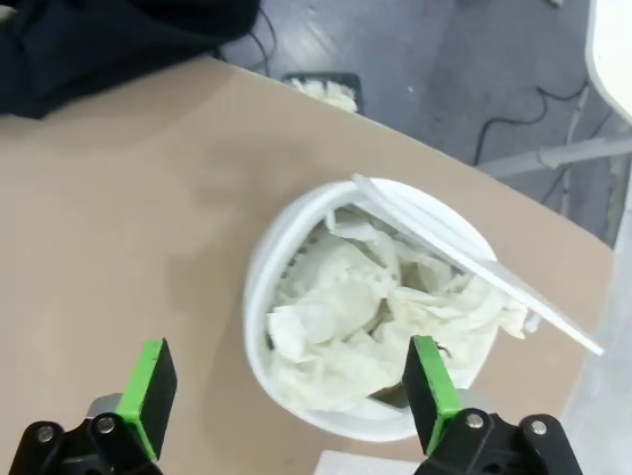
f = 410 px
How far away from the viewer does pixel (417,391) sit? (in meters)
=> Depth: 0.118 meters.
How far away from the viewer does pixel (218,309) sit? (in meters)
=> Depth: 0.317 meters.
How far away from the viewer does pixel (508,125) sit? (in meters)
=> Depth: 1.347 meters.
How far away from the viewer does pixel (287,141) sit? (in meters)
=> Depth: 0.319 meters.
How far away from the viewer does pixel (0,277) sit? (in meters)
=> Depth: 0.281 meters.
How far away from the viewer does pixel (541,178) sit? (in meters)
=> Depth: 1.354 meters.
